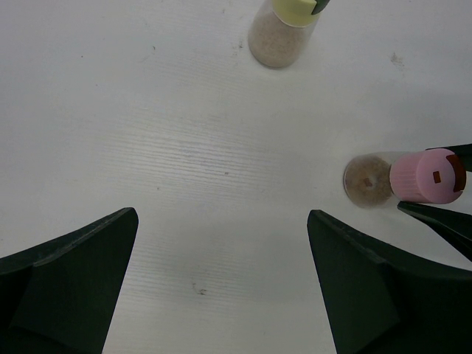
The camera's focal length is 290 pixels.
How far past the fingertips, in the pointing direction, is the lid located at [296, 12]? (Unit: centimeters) Approximately 18.0 cm
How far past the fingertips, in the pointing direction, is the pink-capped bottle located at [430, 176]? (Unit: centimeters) Approximately 6.9 cm
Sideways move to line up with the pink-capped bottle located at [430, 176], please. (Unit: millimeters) Right: 165 mm
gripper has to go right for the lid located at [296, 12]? Yes
